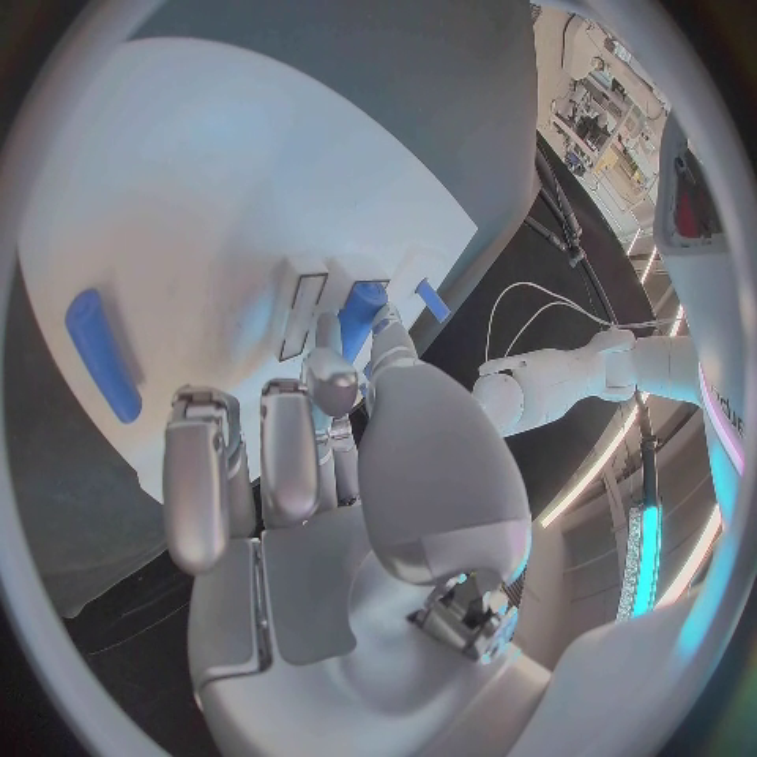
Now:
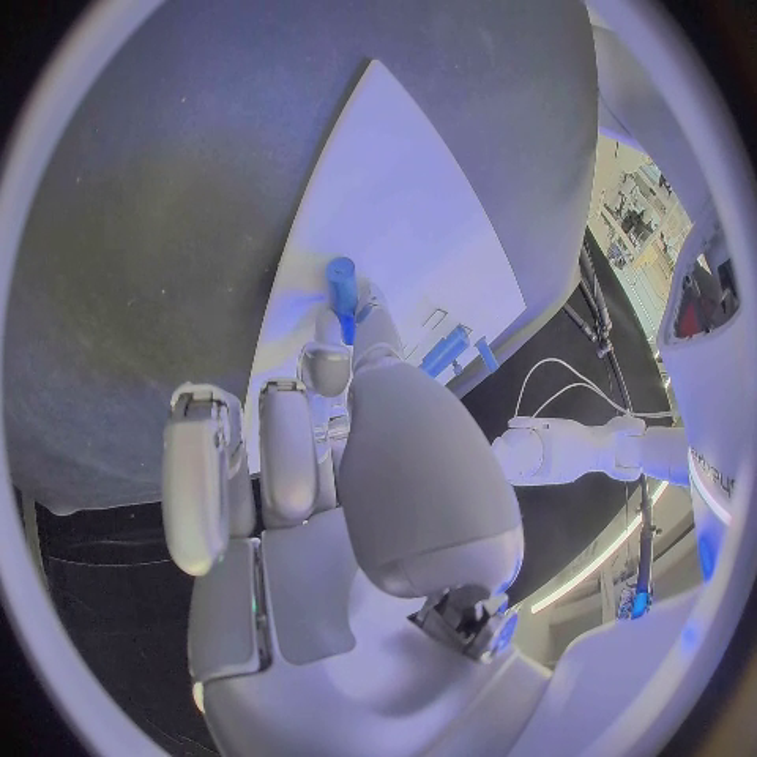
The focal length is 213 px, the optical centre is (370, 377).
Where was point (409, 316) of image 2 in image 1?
[269, 303]
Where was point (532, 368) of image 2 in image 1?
[498, 296]
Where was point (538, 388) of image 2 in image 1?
[508, 317]
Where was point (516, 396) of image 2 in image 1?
[484, 332]
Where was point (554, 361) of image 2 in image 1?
[522, 285]
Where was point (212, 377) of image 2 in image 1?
[88, 471]
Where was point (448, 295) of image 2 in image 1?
[328, 247]
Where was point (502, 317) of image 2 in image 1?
[445, 250]
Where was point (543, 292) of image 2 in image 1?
[496, 208]
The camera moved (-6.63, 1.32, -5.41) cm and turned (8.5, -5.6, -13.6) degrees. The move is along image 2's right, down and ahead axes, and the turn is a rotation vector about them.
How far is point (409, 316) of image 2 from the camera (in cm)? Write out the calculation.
Same point in image 1: (269, 303)
Lens distortion: too large to triangulate
Depth ≈ 16.4 cm
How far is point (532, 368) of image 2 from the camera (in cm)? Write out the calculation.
Same point in image 1: (498, 296)
Lens distortion: too large to triangulate
Depth ≈ 60.9 cm
